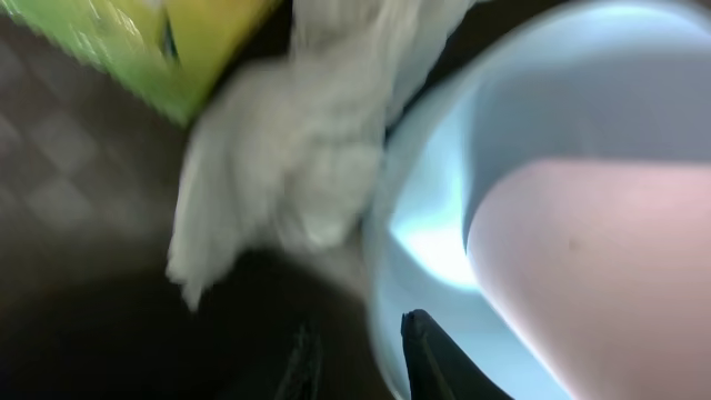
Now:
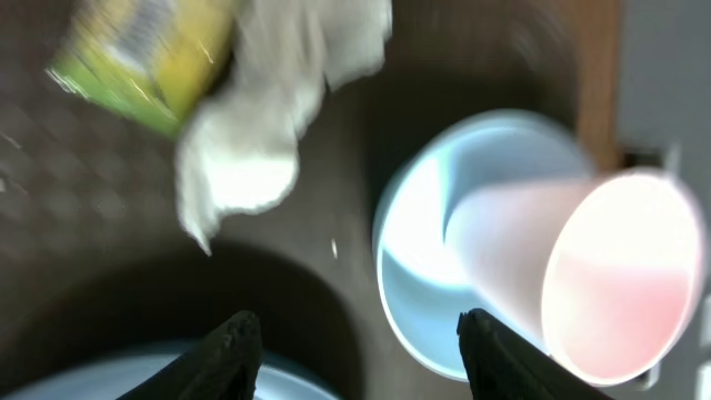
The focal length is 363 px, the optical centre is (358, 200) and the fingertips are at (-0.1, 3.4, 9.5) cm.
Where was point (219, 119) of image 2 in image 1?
[273, 89]
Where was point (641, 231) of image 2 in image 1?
out of view
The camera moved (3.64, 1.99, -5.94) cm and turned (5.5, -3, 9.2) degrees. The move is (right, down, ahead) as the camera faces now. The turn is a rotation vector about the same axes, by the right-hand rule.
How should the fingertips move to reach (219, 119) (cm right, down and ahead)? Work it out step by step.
Match in image 1: (273, 89)
Lens distortion: small
Corrected for the turn = (273, 89) rotated by (-5.5, 3, -9.2) degrees = (281, 140)
Disparity in x = 281 - 219 = 62 px
Pixels from centre = 281 - 358 = -77 px
Depth = (focal length · move right - pixels from centre · move ahead) / disparity = (363 · 3.64 - (-77) · (-5.94)) / 62 = (1321.32 - 457.38) / 62 = 863.94 / 62 = 13.9 cm
Right of the camera = (x - centre x) · depth / focal length = (219 - 358) · 13.9 / 363 = -5.3 cm
Down from the camera = (y - centre y) · depth / focal length = (119 - 200) · 13.9 / 363 = -3.1 cm
Offset = (right, down, depth) - fingertips = (-5.3, -3.1, 13.9) - (-0.1, 3.4, 9.5) = (-5.2, -6.5, 4.4) cm
Between the fingers? no
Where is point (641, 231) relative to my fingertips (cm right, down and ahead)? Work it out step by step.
Match in image 1: out of view, so can't triangulate
Estimated depth ≈ 13.6 cm
Right of the camera ≈ 10.8 cm
Down from the camera ≈ 1.2 cm
Offset = (right, down, depth) - fingertips = (10.8, 1.2, 13.6) - (-0.1, 3.4, 9.5) = (10.9, -2.2, 4.1) cm
Between the fingers? no
